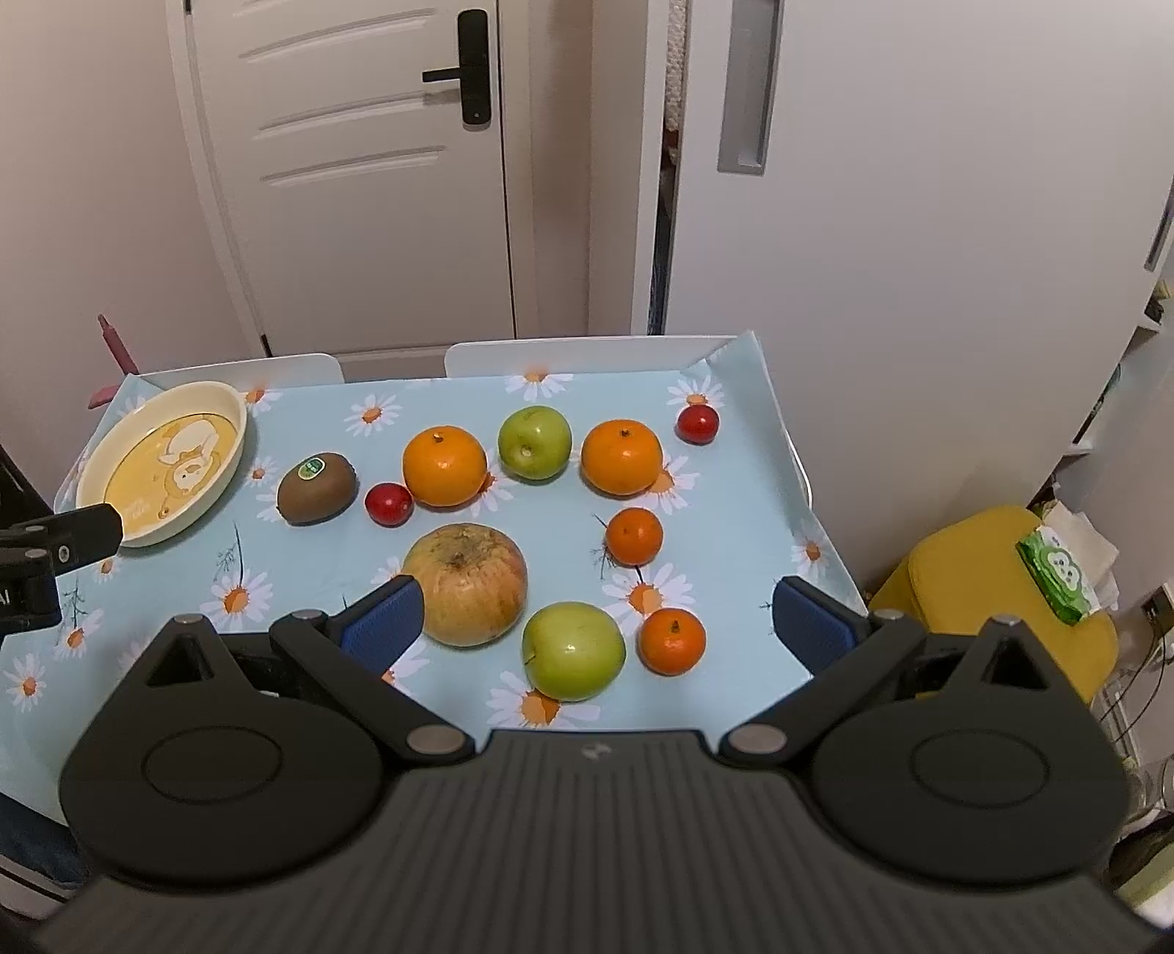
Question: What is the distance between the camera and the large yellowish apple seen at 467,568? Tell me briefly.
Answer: The camera is 28.2 centimetres from the large yellowish apple seen at 467,568.

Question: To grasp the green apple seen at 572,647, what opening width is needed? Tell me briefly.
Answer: Around 5.5 centimetres, I'd say.

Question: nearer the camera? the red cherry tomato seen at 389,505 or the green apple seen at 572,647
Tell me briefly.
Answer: The green apple is nearer the lens.

